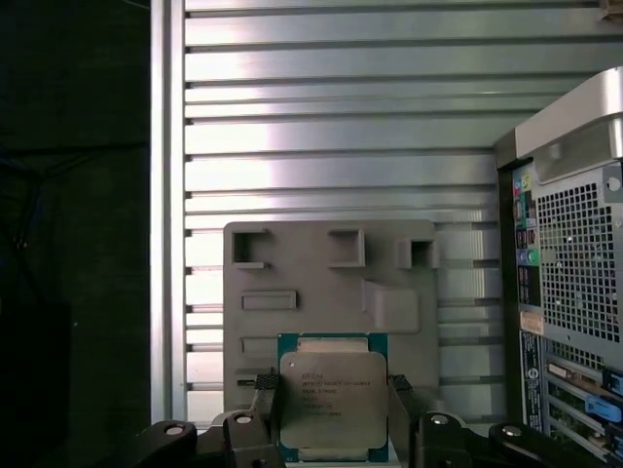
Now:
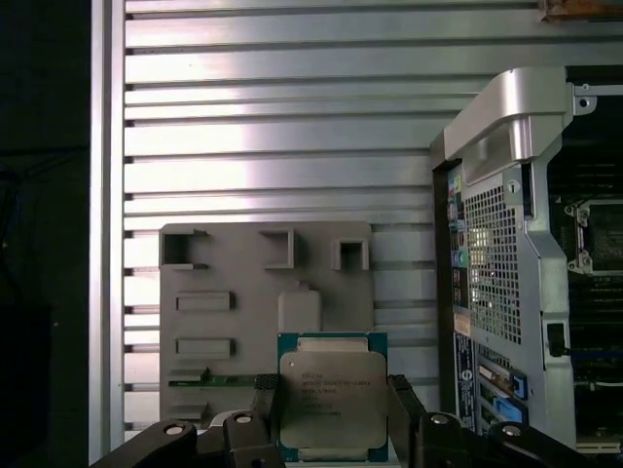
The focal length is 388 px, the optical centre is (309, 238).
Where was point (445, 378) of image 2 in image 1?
[510, 377]
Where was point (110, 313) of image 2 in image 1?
[171, 312]
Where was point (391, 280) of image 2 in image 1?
[454, 278]
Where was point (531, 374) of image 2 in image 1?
out of view
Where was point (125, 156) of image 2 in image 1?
[185, 154]
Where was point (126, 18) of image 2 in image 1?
[185, 16]
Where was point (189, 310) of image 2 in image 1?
[254, 309]
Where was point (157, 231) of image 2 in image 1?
[220, 230]
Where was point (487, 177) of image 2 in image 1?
[570, 176]
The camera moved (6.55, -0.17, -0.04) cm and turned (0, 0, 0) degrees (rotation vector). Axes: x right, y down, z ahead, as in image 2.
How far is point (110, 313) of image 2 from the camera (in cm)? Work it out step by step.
In image 1: (171, 312)
Lens distortion: small
With the camera's turn undone = (171, 312) rotated by (0, 0, 0) degrees = (171, 312)
Shift in x = 171 - 110 = 61 px
Pixels from centre = 171 - 309 = -138 px
Depth = (focal length × move right - pixels from centre × move ahead) / shift = (388 × 6.55 - (-138) × (-0.04)) / 61 = (2541.4 - 5.52) / 61 = 2535.88 / 61 = 41.6 cm
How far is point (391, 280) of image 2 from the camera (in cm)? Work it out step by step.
In image 1: (454, 278)
Lens distortion: small
With the camera's turn undone = (454, 278) rotated by (0, 0, 0) degrees = (454, 278)
Shift in x = 454 - 391 = 63 px
Pixels from centre = 454 - 309 = 145 px
Depth = (focal length × move right - pixels from centre × move ahead) / shift = (388 × 6.55 - 145 × (-0.04)) / 63 = (2541.4 - (-5.8)) / 63 = 2547.2 / 63 = 40.4 cm
